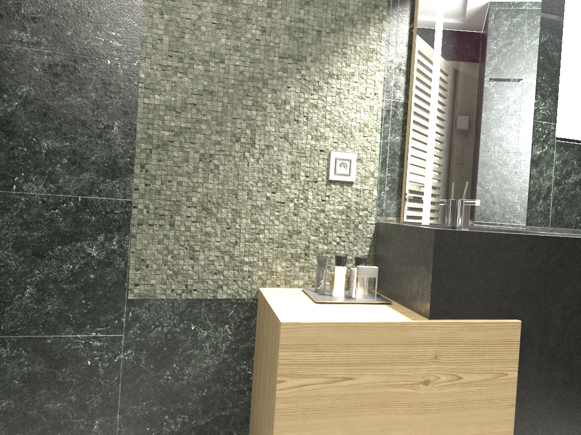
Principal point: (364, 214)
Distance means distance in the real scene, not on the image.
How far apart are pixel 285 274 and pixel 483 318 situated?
88 centimetres

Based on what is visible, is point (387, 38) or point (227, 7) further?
point (387, 38)

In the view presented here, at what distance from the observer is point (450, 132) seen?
7.85ft

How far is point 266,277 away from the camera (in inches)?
85.8

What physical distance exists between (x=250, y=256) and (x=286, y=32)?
999 millimetres

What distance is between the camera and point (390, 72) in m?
2.34

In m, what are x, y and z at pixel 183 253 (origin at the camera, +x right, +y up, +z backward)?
(-0.76, -0.17, -2.07)

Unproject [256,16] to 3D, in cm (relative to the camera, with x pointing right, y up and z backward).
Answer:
(-46, 85, -214)

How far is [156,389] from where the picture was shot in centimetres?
205

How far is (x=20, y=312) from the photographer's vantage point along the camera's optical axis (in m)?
1.89

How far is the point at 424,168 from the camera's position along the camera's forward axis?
2354mm

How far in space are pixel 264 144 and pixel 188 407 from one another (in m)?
1.17

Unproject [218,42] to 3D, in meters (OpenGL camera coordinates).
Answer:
(-0.62, 0.72, -2.09)

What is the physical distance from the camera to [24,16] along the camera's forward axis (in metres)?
1.87

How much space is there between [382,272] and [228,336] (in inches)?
28.5

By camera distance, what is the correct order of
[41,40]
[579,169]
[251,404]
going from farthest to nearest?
[579,169]
[251,404]
[41,40]

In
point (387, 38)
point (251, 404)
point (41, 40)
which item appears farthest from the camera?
point (387, 38)

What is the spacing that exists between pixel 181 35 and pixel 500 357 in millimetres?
1790

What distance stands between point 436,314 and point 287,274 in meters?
0.75

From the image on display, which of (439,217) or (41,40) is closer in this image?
(41,40)

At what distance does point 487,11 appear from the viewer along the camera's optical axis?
244 cm

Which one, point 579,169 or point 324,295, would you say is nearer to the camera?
point 324,295

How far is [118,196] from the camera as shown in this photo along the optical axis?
199cm
